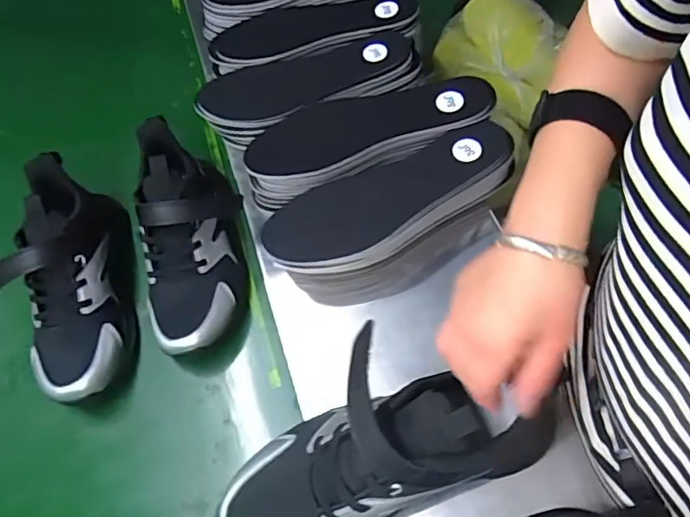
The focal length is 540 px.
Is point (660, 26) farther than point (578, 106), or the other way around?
point (578, 106)

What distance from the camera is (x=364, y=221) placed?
0.487 meters

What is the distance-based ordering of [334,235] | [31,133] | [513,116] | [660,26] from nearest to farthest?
1. [660,26]
2. [334,235]
3. [31,133]
4. [513,116]

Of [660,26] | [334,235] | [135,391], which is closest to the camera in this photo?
[660,26]

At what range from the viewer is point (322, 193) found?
0.510 meters

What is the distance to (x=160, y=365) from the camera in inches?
21.66

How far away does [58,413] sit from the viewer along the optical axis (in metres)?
0.529

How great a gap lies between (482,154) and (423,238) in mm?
99

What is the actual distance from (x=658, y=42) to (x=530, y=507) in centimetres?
39.1

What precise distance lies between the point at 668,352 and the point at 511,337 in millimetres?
86

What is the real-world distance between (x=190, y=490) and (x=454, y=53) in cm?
93.9

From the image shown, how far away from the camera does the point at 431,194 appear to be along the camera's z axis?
19.30 inches

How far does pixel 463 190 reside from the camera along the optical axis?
0.497 m

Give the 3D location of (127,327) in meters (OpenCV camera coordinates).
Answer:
(-0.207, 0.065, 0.554)

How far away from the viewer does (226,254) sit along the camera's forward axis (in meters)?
0.545

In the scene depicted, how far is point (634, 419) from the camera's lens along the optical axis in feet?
0.975

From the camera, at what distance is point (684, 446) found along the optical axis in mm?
262

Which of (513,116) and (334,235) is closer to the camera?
(334,235)

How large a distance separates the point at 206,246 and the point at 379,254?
0.165 meters

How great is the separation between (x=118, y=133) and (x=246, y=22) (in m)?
0.209

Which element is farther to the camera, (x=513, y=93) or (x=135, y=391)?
(x=513, y=93)

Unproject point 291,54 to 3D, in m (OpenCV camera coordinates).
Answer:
(-0.058, -0.228, 0.592)

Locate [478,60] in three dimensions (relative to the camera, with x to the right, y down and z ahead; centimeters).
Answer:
(27.8, -41.2, 107.3)
